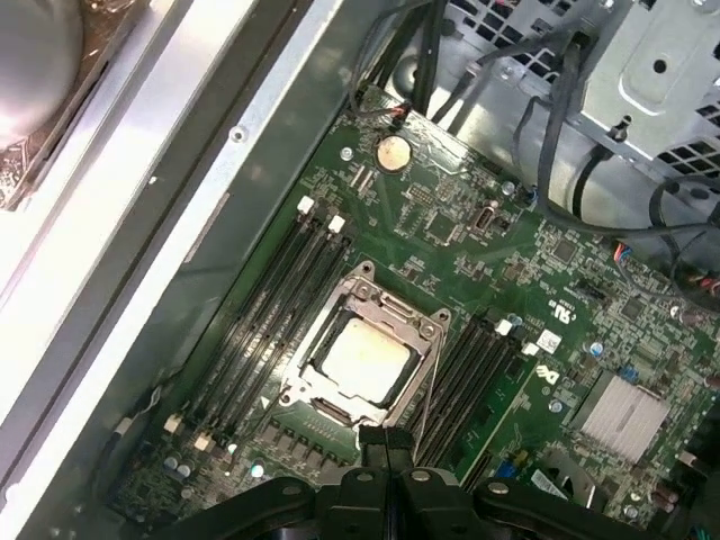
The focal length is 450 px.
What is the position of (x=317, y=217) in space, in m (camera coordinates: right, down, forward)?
(-0.024, -0.033, 0.255)

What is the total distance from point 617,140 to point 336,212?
150mm

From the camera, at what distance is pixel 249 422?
0.276 m

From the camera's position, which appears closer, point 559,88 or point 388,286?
point 559,88

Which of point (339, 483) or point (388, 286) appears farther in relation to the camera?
point (388, 286)

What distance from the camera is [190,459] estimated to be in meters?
0.275

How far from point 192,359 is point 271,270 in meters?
0.073

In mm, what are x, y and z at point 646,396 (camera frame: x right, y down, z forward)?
(181, 77, 278)

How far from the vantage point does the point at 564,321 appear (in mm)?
283

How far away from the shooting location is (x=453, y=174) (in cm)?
27.5

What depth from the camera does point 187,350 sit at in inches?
10.58

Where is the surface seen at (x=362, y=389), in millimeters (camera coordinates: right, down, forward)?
(2, 70, 271)

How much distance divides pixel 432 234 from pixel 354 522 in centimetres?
20.5

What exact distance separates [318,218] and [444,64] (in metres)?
0.135

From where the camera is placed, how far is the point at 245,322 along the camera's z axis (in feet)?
0.892

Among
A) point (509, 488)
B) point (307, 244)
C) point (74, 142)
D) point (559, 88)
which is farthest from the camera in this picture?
point (74, 142)

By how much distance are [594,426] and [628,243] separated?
4.79 inches

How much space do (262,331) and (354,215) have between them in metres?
0.091

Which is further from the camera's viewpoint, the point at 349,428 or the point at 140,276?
the point at 349,428

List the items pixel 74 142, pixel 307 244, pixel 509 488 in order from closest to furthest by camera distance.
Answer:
pixel 509 488 → pixel 307 244 → pixel 74 142

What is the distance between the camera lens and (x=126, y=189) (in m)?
0.290

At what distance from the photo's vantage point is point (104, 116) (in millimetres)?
287

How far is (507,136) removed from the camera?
29.0 cm
